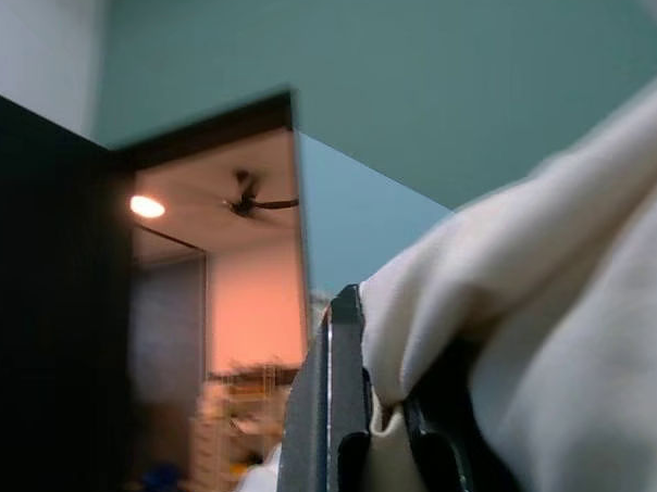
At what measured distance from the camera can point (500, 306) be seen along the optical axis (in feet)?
0.209

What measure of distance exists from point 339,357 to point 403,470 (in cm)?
1.9

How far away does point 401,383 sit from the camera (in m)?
0.066

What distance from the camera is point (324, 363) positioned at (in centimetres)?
7.2

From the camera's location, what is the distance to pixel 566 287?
0.062 meters

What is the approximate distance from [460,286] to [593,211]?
21 millimetres

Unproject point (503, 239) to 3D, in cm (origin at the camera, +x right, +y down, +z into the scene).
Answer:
(2.5, -0.1, 6.3)

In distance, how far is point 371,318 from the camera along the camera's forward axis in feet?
0.240

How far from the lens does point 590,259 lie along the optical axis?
2.43 inches

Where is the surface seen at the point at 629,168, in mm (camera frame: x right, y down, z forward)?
(42, -11, 60)

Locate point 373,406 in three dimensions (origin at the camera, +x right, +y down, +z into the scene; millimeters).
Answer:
(7, 25, 67)

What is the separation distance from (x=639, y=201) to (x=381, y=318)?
0.134ft

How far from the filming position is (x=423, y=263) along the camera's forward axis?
0.234 ft

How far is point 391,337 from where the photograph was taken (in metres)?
0.069

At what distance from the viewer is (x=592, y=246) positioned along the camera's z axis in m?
0.062
